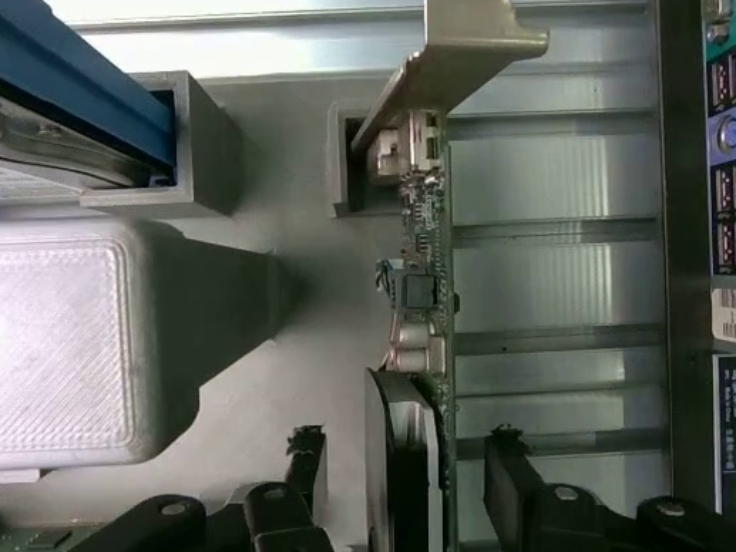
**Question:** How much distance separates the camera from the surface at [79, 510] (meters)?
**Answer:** about 0.203m

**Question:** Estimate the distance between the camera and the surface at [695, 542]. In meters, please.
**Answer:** about 0.087m

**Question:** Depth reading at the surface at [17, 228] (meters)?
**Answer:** about 0.062m

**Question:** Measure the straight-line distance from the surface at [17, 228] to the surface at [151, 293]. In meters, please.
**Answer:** about 0.016m

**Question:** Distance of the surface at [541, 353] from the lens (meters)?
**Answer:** about 0.208m

